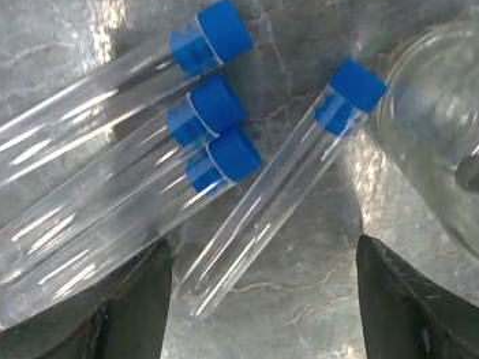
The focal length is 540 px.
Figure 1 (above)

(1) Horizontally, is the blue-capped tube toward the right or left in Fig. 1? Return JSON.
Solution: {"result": "right"}
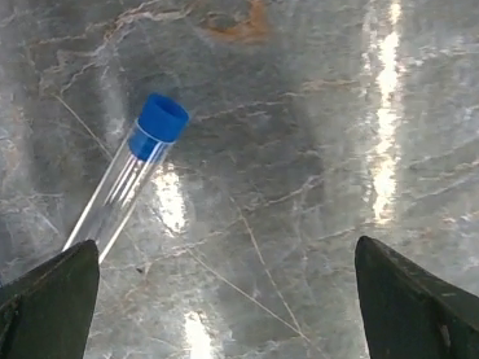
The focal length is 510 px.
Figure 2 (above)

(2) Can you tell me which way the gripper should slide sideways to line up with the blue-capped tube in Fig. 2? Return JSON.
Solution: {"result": "left"}
